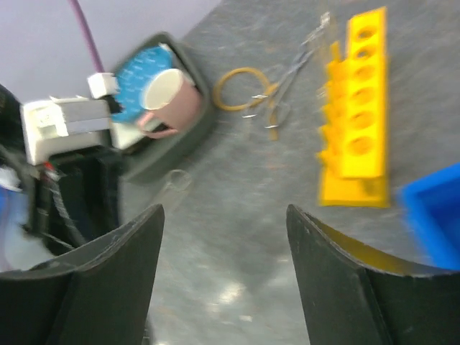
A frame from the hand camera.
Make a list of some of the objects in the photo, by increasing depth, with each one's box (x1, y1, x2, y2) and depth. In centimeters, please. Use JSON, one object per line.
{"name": "blue plastic bin", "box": [400, 163, 460, 270], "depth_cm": 28.1}
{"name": "yellow test tube rack", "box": [318, 7, 389, 207], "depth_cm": 28.9}
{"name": "pink mug", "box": [137, 68, 202, 139], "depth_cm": 46.3}
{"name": "metal scissors", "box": [242, 39, 315, 129], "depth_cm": 48.7}
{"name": "gray plastic tub", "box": [115, 32, 216, 183], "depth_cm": 48.8}
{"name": "yellow ring", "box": [213, 67, 278, 111], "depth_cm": 50.3}
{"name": "clear test tube", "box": [152, 170, 193, 215], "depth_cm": 51.9}
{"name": "blue plate", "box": [112, 46, 172, 123], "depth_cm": 65.0}

